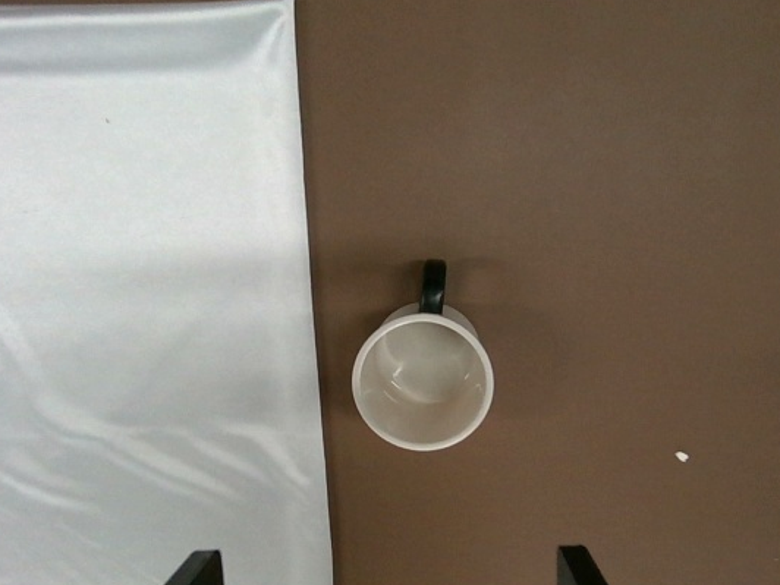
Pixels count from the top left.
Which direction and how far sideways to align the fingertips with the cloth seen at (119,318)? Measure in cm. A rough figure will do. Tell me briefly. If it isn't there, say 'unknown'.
Should be 24 cm left.
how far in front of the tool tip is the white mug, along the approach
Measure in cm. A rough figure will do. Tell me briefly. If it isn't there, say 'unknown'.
About 31 cm, forward only.
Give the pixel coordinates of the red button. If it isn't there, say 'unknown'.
unknown
